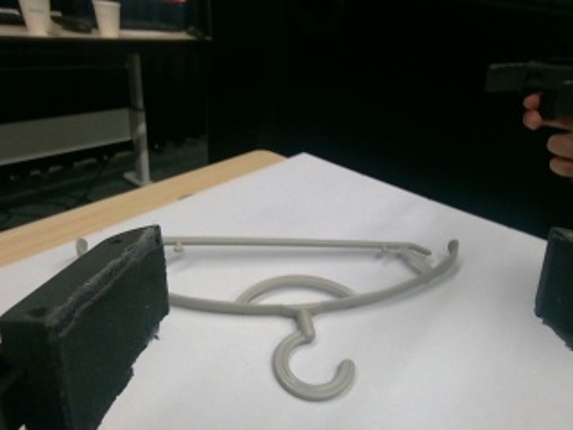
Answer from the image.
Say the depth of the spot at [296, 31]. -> around 127.4 centimeters
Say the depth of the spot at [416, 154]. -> around 108.1 centimeters
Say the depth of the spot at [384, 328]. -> around 36.5 centimeters
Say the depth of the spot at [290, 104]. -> around 137.8 centimeters
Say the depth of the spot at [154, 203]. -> around 56.7 centimeters
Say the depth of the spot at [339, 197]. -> around 59.3 centimeters
